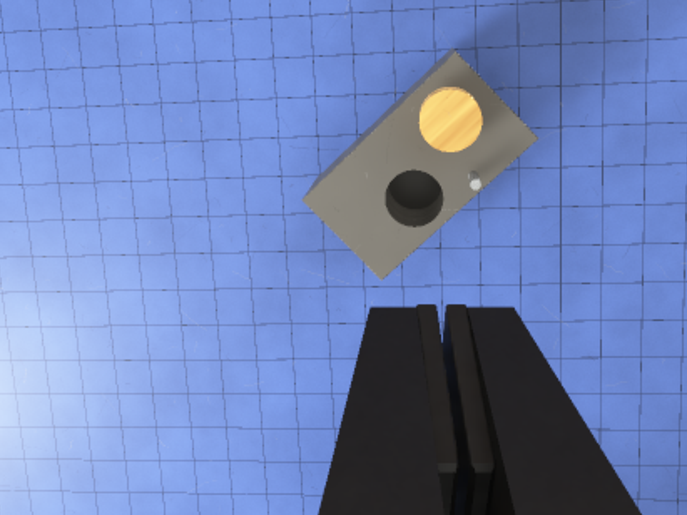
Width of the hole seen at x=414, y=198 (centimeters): 2.9
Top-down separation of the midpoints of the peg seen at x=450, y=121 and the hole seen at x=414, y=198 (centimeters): 4.4
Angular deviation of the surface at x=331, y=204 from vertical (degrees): 90
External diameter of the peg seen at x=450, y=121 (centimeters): 2.9
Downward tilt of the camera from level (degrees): 73
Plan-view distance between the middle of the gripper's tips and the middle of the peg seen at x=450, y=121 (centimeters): 1.4
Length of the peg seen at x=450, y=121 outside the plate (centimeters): 1.8
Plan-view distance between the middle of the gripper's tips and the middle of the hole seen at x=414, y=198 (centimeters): 5.1
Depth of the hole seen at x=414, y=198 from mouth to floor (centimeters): 3.9
